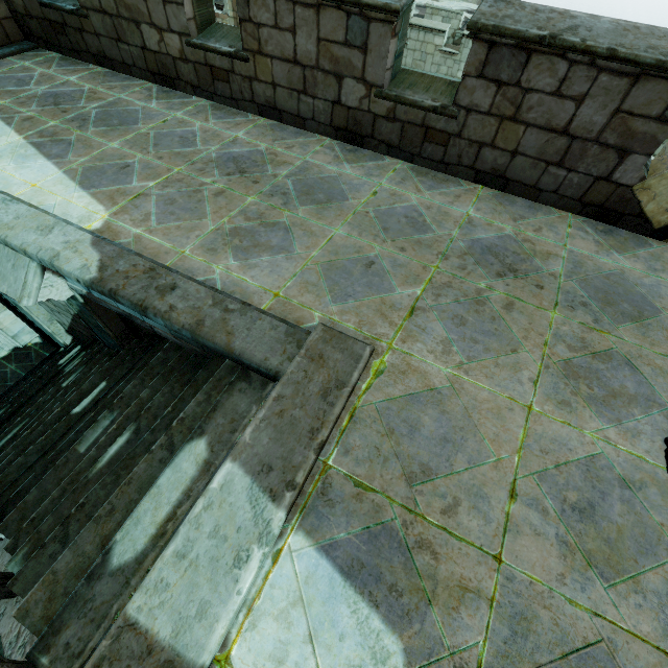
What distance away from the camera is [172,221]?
154 inches

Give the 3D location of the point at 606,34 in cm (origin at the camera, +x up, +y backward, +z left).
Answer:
(301, -336, -275)

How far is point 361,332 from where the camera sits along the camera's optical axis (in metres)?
3.16

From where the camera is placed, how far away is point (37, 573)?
2453 millimetres

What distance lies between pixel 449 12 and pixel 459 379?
83.8ft

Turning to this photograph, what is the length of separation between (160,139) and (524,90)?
16.0ft

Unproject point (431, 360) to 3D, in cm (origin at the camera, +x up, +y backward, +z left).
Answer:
(-24, -303, -88)

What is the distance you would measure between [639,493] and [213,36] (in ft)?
24.9

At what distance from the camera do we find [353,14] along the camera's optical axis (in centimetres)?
399

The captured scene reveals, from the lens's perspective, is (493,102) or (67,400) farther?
(67,400)

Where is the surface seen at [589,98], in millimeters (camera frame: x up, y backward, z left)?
(2528, -3588, -2741)

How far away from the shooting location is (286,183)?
4.48 m

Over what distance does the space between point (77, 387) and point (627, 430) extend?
269 inches

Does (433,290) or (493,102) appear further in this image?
(493,102)

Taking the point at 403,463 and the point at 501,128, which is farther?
the point at 501,128

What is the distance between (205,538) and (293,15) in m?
5.78

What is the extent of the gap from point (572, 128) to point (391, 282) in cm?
280

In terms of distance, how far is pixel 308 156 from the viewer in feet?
16.1

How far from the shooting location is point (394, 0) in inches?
149

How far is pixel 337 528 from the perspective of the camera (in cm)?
223

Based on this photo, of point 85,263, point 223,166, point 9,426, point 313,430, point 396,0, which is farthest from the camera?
point 9,426

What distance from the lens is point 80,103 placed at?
5414 mm

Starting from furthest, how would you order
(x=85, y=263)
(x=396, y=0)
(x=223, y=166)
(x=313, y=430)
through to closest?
1. (x=223, y=166)
2. (x=396, y=0)
3. (x=85, y=263)
4. (x=313, y=430)
